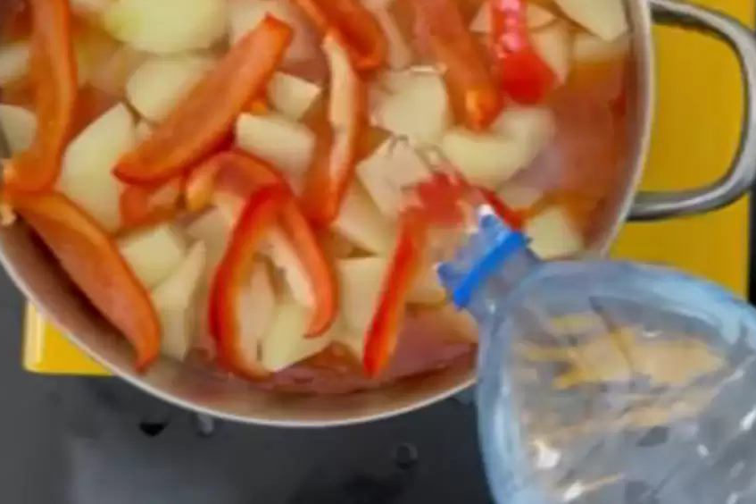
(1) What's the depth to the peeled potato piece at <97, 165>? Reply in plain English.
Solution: From where the picture was taken, the peeled potato piece at <97, 165> is about 85.1 centimeters away.
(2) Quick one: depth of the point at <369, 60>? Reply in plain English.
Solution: Looking through the camera, the point at <369, 60> is about 85.3 centimeters away.
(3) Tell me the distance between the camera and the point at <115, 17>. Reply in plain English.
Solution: The point at <115, 17> is at a depth of 85.3 centimeters.
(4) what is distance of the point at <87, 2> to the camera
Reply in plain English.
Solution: Seen from the camera, the point at <87, 2> lies at a depth of 86.0 centimeters.
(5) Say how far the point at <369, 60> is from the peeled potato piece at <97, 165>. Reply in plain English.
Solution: Measured point to point, the point at <369, 60> and the peeled potato piece at <97, 165> are 11.6 centimeters apart.
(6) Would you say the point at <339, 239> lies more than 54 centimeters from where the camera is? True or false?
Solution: True.
